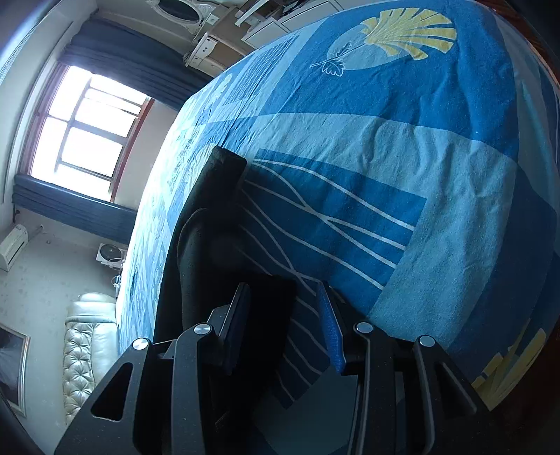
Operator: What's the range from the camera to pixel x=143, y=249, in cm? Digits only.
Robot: 64.5
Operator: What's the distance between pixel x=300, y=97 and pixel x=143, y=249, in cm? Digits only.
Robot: 72.4
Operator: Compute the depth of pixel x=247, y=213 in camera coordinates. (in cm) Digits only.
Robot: 18.6
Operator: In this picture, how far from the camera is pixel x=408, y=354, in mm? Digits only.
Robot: 63
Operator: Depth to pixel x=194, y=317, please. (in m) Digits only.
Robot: 0.130
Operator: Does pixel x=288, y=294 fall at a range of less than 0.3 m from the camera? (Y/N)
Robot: Y
